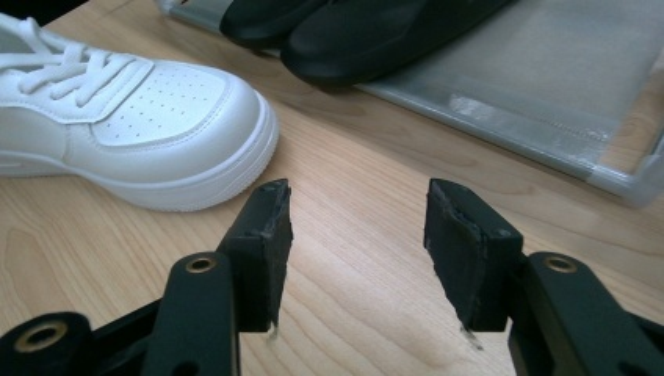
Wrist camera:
| camera-to-pixel [407, 221] distance | 18.8cm |
| distance from camera to pixel [241, 69] | 30.3cm |
| dist pixel [30, 19] to pixel [367, 191] | 23.1cm |
| pixel [85, 96] distance from lens | 18.6cm |
| pixel [215, 281] to pixel [407, 221] straight line | 13.9cm |
| depth reading for pixel [30, 19] | 20.8cm |
| more distant of pixel [215, 281] / pixel [251, 122] | pixel [251, 122] |
